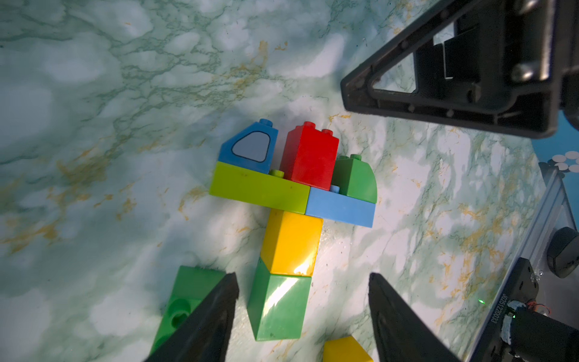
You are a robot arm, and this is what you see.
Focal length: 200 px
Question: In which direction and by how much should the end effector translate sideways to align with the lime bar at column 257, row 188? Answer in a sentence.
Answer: The lateral move that lines the hand up with the lime bar at column 257, row 188 is 2.7 centimeters left.

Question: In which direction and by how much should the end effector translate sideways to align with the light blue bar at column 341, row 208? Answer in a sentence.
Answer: The lateral move that lines the hand up with the light blue bar at column 341, row 208 is 3.4 centimeters right.

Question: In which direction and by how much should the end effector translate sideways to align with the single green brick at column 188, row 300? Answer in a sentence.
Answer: The lateral move that lines the hand up with the single green brick at column 188, row 300 is 5.7 centimeters left.

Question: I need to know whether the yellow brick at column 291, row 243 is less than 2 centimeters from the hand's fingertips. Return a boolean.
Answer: false

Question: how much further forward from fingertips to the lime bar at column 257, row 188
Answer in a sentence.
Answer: Along the gripper's pointing direction, the lime bar at column 257, row 188 lies ahead of the fingertips by 5.0 centimeters.

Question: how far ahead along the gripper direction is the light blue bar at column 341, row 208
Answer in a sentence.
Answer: The gripper's remaining advance to be level with the light blue bar at column 341, row 208 is 6.7 centimeters.

